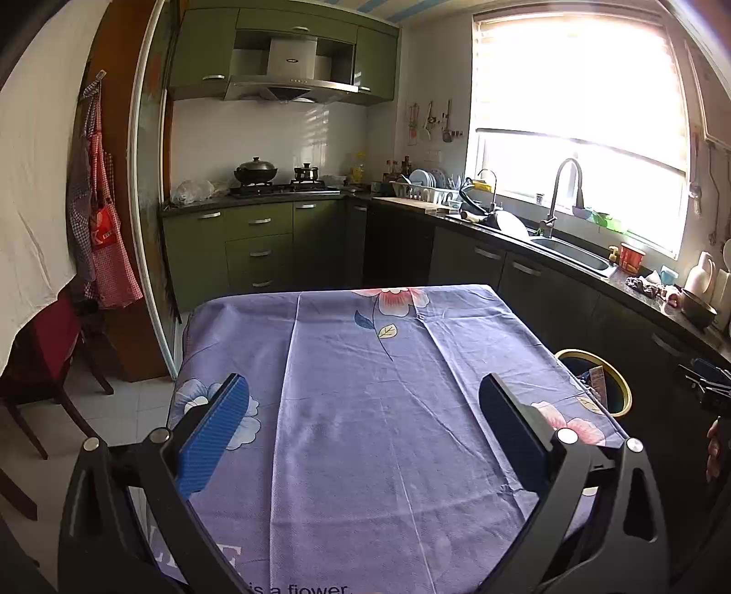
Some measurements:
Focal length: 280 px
Which one's further back, the spot at [258, 335] or the spot at [382, 160]? the spot at [382, 160]
What depth would a depth sensor at the camera report for the spot at [261, 109]? In m, please. about 1.72 metres
What distance is there between the spot at [261, 109] and the spot at [399, 431]? In m, please. about 2.32 metres
How far off is the spot at [346, 224] from whoever took this picture? In m, please. about 1.97 metres
Along the viewing direction, how far away is the spot at [399, 431]? In m, please. about 0.31 metres
What's the depth to the spot at [388, 233]? In m, please. about 1.59 metres
Next, the distance between the spot at [346, 224] and the spot at [382, 160]. In m, please. about 0.70 metres
